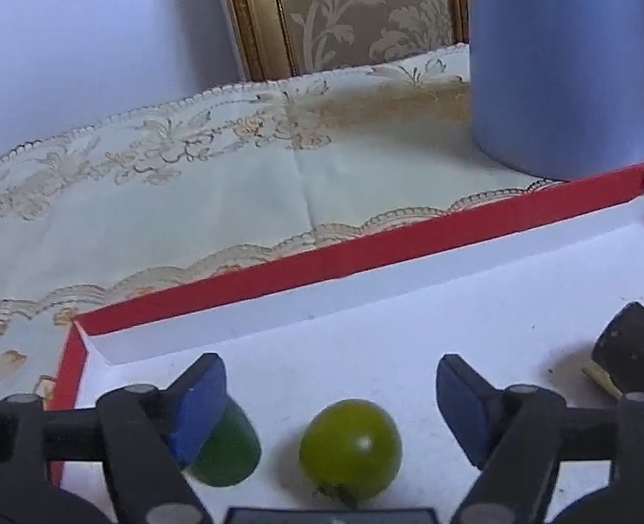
Operator: Is point (228, 250) more distant from the camera than 0.5 m?
A. No
B. Yes
Robot: A. No
Operator: Is point (63, 29) more than 0.4 m from where the picture was taken?
A. No
B. Yes
Robot: B. Yes
Operator: From the camera, how far is point (262, 211)?
A. 0.191 m
B. 0.343 m
C. 0.615 m
D. 0.106 m
Robot: B. 0.343 m
Operator: Less than 0.62 m between the lens and point (558, 181)?
A. Yes
B. No
Robot: A. Yes
